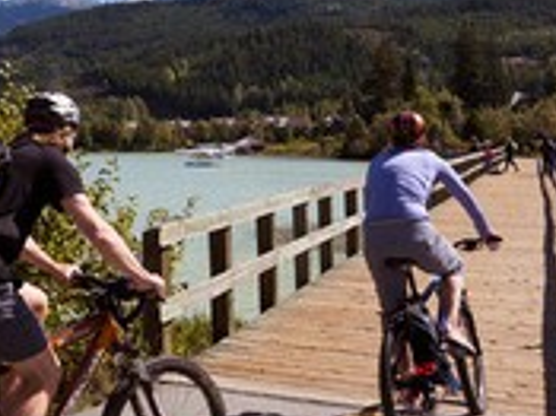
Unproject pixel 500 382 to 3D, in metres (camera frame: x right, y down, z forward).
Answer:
(1.49, 1.23, 8.33)

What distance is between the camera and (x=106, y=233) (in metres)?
3.92

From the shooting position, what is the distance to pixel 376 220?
685 cm

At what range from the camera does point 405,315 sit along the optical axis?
647cm

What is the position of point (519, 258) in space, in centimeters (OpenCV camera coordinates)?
(313, 71, 1631)

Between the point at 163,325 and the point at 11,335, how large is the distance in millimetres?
4161

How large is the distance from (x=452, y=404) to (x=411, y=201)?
1.52 m

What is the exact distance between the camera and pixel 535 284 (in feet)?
44.9

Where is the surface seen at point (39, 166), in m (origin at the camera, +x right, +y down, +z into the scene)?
(-0.85, -0.15, 3.90)

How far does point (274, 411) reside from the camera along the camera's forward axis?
718 cm

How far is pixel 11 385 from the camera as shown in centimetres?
400

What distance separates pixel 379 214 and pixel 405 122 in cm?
55

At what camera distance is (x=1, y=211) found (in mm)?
3808

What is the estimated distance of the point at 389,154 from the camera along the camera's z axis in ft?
22.9

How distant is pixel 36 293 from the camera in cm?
397
